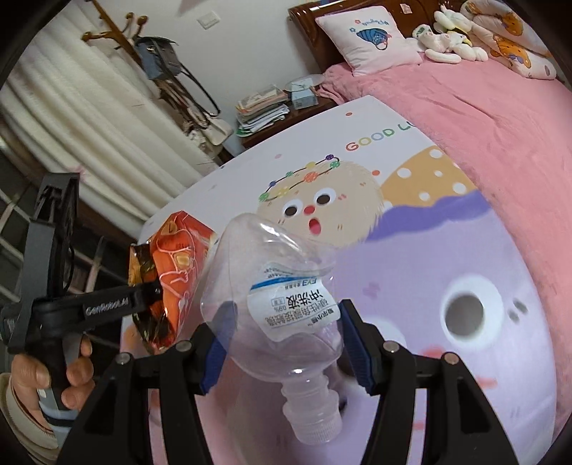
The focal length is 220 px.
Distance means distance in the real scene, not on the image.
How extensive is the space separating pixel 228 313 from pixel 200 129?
0.906 metres

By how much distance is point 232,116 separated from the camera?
1062 millimetres

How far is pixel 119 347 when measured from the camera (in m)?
0.469

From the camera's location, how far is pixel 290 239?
0.105 m

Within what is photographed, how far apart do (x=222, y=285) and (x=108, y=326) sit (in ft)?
2.212

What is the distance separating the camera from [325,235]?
0.239m

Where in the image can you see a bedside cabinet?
[294, 121]

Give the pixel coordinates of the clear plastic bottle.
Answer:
(275, 297)

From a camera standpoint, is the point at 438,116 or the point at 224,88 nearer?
the point at 438,116

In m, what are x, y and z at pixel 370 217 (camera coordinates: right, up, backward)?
(0.090, 0.030, -0.224)

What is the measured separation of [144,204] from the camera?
1.693ft

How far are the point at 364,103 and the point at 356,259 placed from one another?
1.070 ft

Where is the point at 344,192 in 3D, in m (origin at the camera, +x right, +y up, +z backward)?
(0.071, 0.064, -0.257)

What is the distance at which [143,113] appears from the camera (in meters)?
0.495

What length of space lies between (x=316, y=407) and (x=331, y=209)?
0.692 ft

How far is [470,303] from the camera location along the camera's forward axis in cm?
13.4

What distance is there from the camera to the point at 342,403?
14.7cm

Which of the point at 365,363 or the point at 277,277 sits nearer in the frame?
the point at 365,363

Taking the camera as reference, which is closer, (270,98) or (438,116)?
(438,116)
